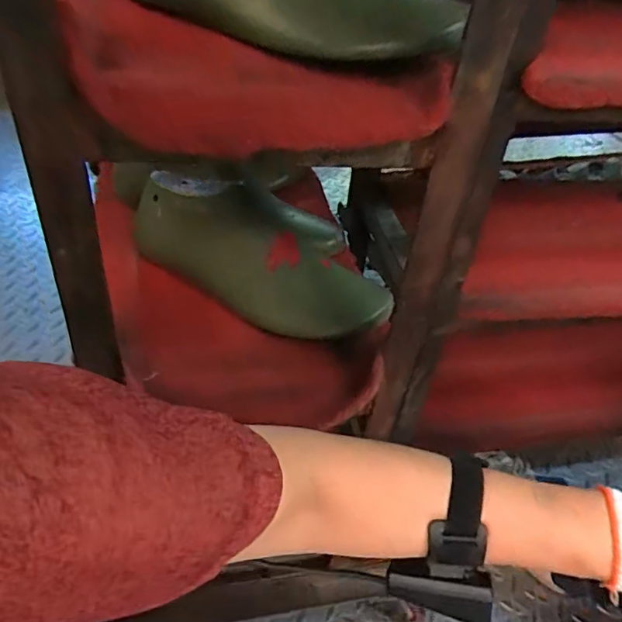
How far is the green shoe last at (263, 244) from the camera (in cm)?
49.4
